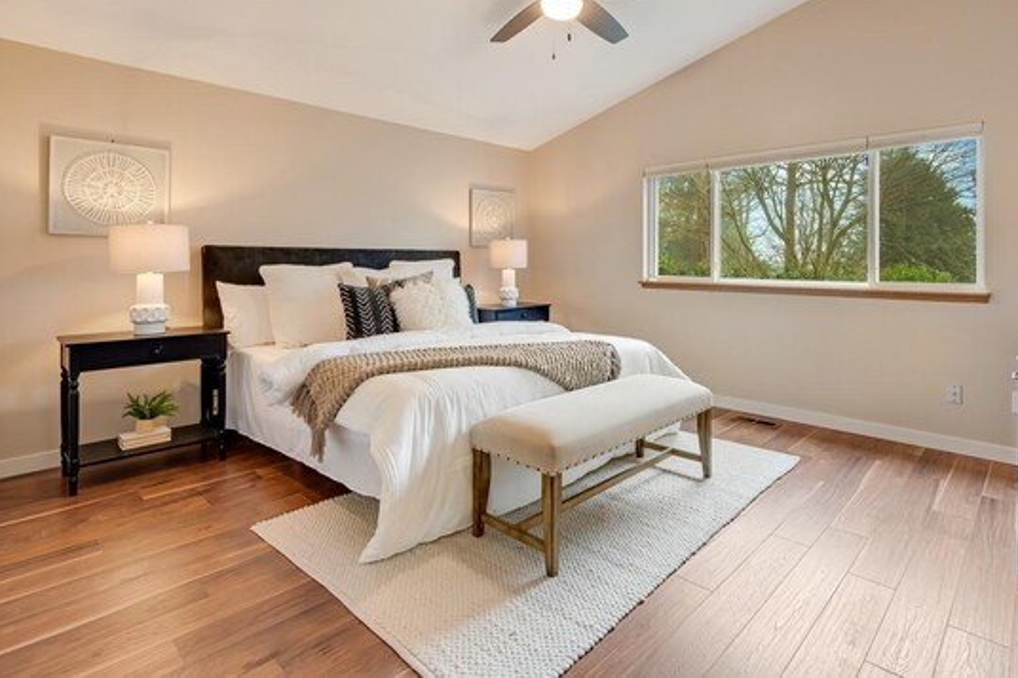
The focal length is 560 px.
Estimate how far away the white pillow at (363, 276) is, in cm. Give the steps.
Opposite edges: (338, 274), (389, 278)
Physical size ≈ 34.7 cm
Apparent size = √((389 - 338)² + (278 - 274)²) = 51 px
Distance from the camera = focal length · physical size / apparent size = 560 · 34.7 / 51 = 381.0 cm
